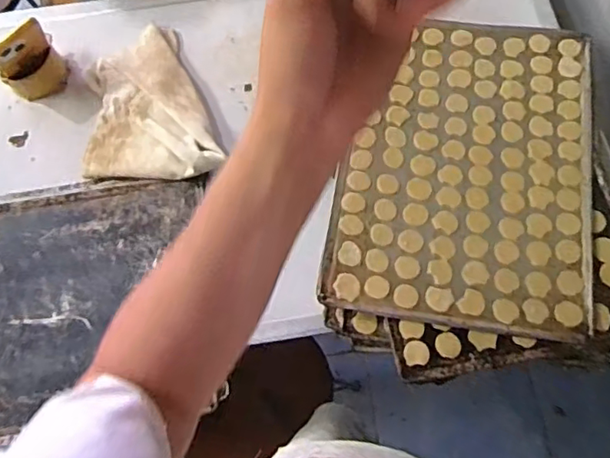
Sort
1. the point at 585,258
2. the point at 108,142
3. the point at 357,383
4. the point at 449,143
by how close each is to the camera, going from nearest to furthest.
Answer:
the point at 585,258 < the point at 449,143 < the point at 108,142 < the point at 357,383

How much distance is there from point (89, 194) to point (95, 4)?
1.331 feet

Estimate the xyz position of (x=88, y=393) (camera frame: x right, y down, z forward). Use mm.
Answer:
(-135, 102, 378)

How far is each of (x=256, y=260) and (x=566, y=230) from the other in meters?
0.52

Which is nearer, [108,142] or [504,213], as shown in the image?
[504,213]

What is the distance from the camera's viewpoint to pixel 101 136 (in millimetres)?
895

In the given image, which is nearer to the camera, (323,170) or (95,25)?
(323,170)

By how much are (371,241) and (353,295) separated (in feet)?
0.25

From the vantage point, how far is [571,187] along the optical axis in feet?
2.51

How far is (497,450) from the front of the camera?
151.6cm

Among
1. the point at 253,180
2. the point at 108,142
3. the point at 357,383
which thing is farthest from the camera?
the point at 357,383

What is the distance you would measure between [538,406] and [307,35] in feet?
4.84

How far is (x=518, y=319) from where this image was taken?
70.9cm

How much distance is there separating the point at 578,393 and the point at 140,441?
4.631 feet

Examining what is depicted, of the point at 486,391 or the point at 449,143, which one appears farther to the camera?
the point at 486,391

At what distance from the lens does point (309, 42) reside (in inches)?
11.19

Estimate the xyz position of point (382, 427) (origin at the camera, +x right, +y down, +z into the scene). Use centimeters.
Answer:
(20.5, 51.5, 154.6)

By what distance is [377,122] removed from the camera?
2.682 ft

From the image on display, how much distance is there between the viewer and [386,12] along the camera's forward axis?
306 millimetres

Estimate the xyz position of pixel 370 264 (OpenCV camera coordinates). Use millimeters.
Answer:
(85, 45, 749)

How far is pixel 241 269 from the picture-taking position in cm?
37.7

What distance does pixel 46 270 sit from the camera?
84.1cm

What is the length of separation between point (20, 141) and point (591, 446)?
1.44m
